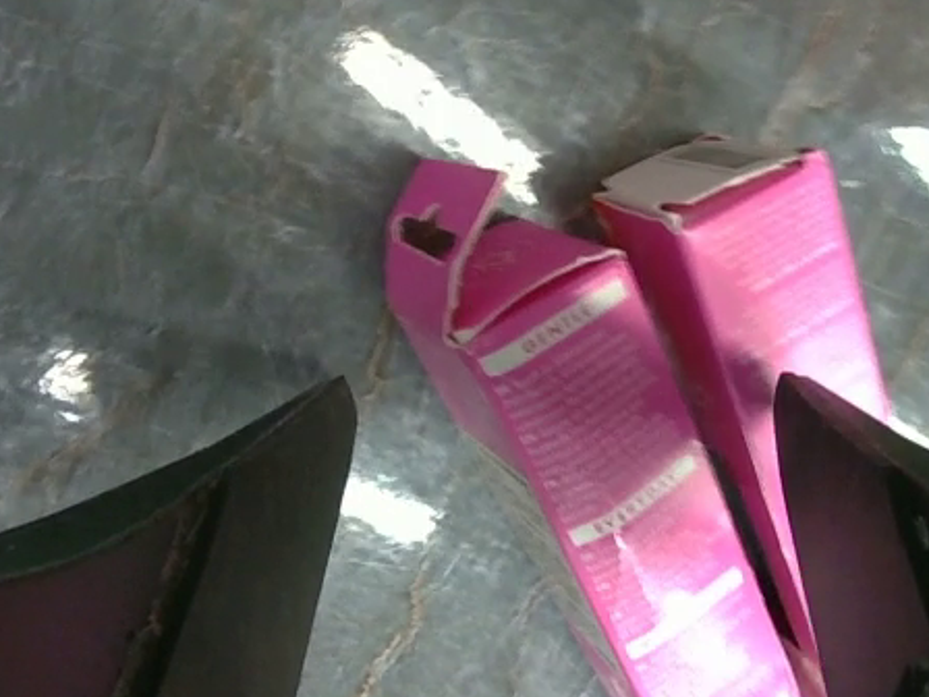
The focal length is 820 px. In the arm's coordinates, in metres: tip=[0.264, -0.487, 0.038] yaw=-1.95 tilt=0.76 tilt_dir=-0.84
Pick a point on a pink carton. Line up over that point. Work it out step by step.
Pink carton: at (525, 318)
Going straight down, the gripper lands at: (562, 397)
Offset right in the picture ≈ -0.012 m
Offset up in the picture ≈ 0.020 m
Picture right, in the arm's axes = (cos(yaw), sin(yaw)) = (cos(-1.95), sin(-1.95)) = (-0.370, -0.929)
Picture up, in the arm's axes = (-sin(yaw), cos(yaw)) = (0.929, -0.370)
Move = offset right · picture right + offset up · picture up = -0.012 · (-0.370, -0.929) + 0.020 · (0.929, -0.370) = (0.023, 0.004) m
Target = tip + move = (0.264, -0.487) + (0.023, 0.004) = (0.287, -0.483) m
Distance to move = √(0.023² + 0.004²) = 0.023 m
Lined up before the move (within 0.02 m)? 0.023 ≥ 0.02, so no
